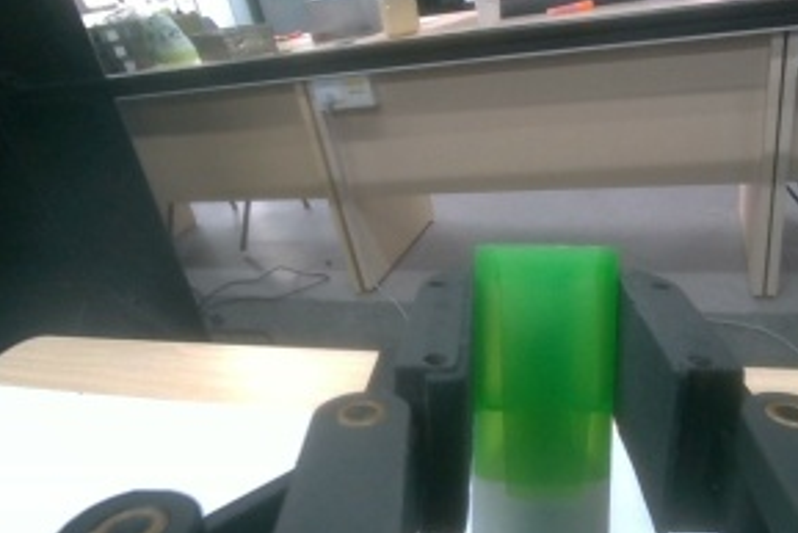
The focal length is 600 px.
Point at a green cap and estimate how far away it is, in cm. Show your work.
Position in the image: (545, 285)
Edges: (545, 247), (545, 492)
Size in pixels = 492 - 247 = 245 px
True size ~ 3.9 cm
Depth = focal length * true size / size in pixels = 600 * 3.9 / 245 = 9.6 cm
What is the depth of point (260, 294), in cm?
196.8
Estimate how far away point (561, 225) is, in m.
2.112
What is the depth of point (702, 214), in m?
2.041
